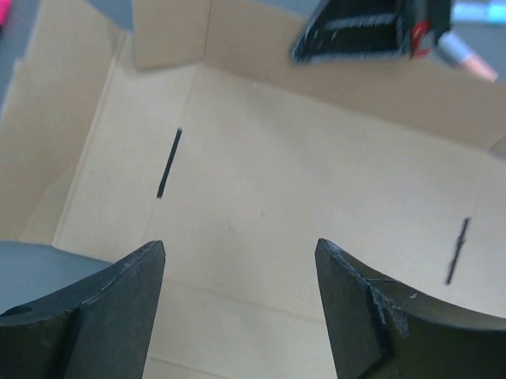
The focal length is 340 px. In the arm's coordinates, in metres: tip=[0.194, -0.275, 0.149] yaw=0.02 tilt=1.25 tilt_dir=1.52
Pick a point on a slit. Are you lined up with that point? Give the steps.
Slit: pixel (179, 132)
Going straight down, the gripper lands at: (206, 288)
Offset right in the picture ~ -0.032 m
Offset up in the picture ~ 0.125 m
Picture right, in the arm's axes = (cos(yaw), sin(yaw)) = (cos(0.02), sin(0.02)) = (1.000, 0.020)
Picture up, in the arm's axes = (-sin(yaw), cos(yaw)) = (-0.020, 1.000)
Move = offset right * picture right + offset up * picture up = -0.032 * (1.000, 0.020) + 0.125 * (-0.020, 1.000) = (-0.035, 0.124) m
Target = tip + move = (0.194, -0.275) + (-0.035, 0.124) = (0.159, -0.151) m
Distance to move = sqrt((-0.035)**2 + 0.124**2) = 0.129 m
Lined up (within 0.02 m)? 0.129 >= 0.02, so no
